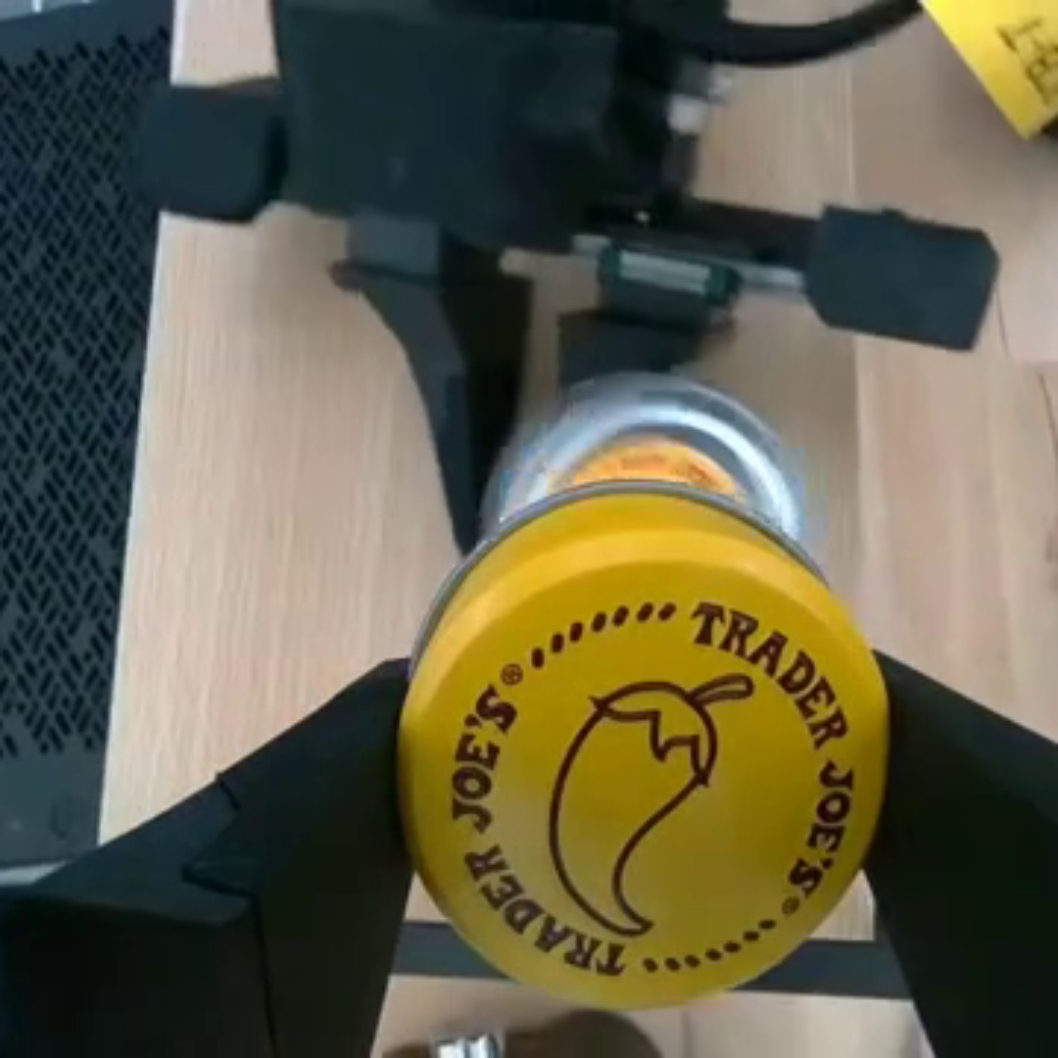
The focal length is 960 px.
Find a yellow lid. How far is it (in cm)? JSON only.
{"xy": [642, 745], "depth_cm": 8.4}
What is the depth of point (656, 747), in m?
0.084
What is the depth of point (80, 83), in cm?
66.2
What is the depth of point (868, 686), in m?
0.085
